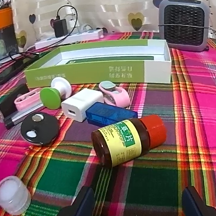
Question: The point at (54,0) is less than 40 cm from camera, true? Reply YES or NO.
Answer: NO.

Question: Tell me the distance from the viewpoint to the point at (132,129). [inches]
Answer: That's 5.3 in.

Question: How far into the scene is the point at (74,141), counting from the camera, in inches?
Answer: Maybe 6.9 in.

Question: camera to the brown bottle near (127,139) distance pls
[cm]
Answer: About 12.9 cm from the camera.

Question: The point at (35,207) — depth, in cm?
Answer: 11.8 cm or so.

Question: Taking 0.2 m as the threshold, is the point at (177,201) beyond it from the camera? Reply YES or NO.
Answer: NO.

